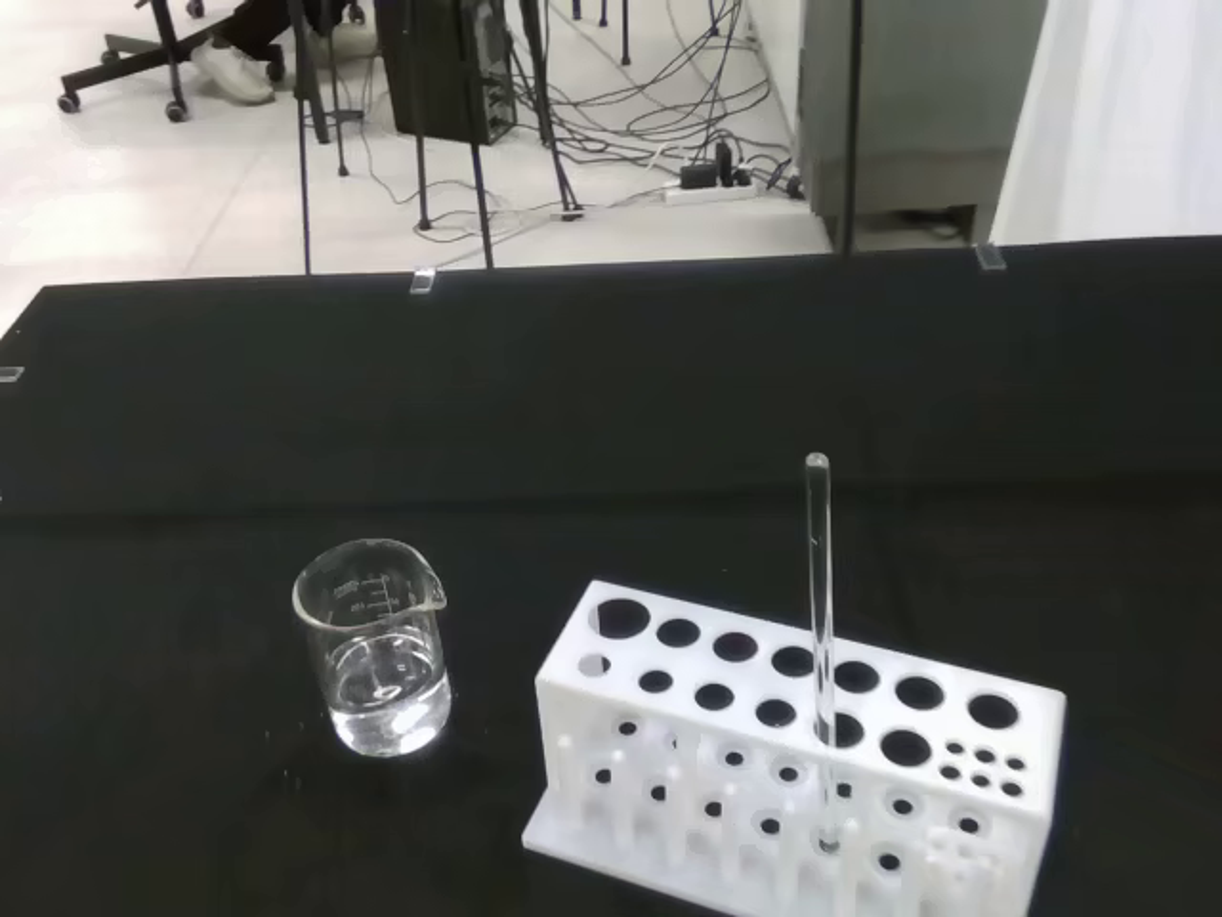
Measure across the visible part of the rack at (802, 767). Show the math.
True size ≈ 22.7 cm
Opposite edges: (542, 731), (1053, 798)
Size in the image = √((1053 - 542)² + (798 - 731)²) = 515 px
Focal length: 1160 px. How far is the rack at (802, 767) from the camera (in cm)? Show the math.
Depth = focal length × true size / size in the image = 1160 × 22.7 / 515 = 51.1 cm
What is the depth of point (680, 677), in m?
0.54
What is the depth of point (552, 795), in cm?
57.5
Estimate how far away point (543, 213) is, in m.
2.84
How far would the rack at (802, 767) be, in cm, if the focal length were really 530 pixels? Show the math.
Depth = focal length × true size / size in the image = 530 × 22.7 / 515 = 23.4 cm
